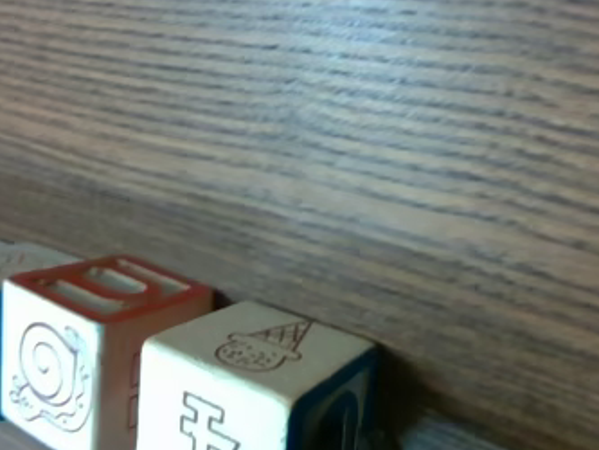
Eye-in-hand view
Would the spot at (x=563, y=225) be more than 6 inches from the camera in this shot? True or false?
false
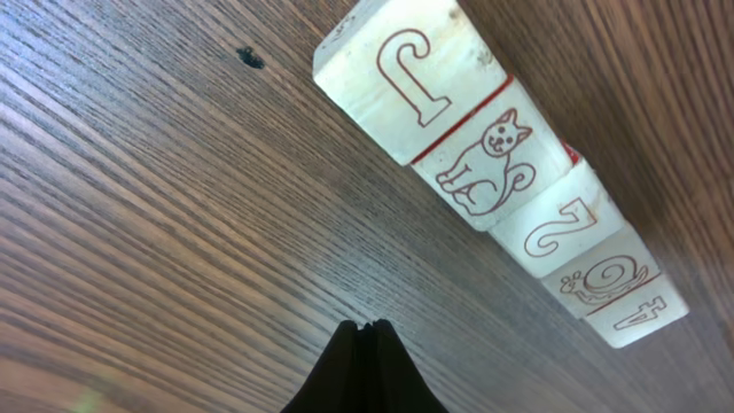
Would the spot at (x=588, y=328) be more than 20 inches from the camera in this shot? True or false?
false
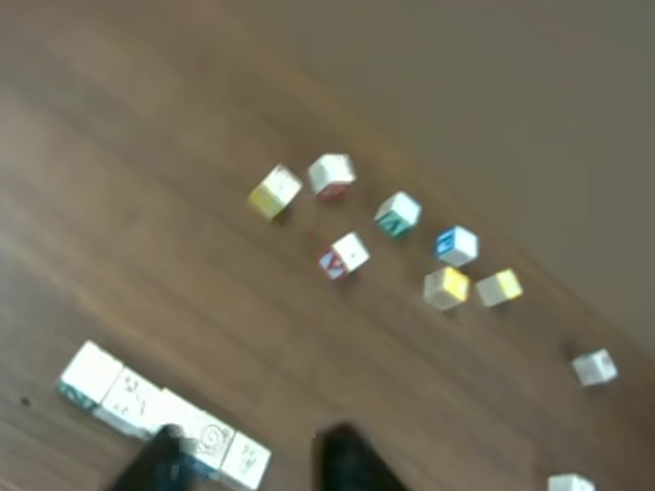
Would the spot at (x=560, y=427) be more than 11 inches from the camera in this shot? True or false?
true
